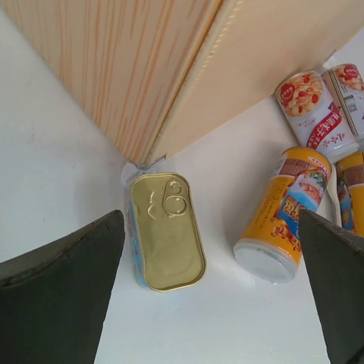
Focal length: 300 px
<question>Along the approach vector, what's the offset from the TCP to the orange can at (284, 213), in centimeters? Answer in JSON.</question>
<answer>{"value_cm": 8.2}</answer>
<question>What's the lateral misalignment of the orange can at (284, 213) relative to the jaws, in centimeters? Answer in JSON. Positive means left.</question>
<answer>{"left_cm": -7.2}</answer>
